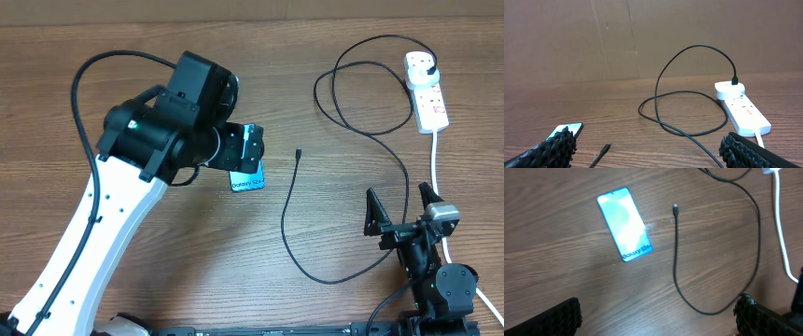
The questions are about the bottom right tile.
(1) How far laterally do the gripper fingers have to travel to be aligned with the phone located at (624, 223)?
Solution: 6.5 cm left
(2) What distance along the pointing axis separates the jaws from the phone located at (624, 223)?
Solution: 26.4 cm
